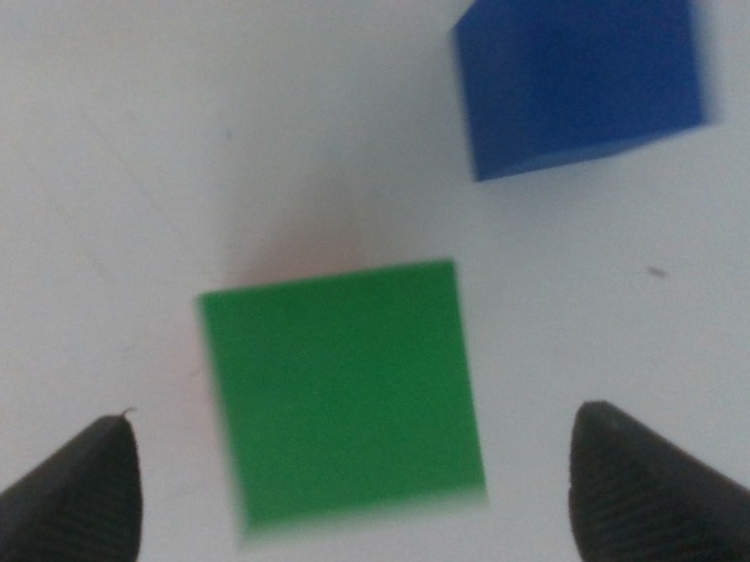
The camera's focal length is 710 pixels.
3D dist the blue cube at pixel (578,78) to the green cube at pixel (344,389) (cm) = 10.6
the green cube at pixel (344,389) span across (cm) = 5.2
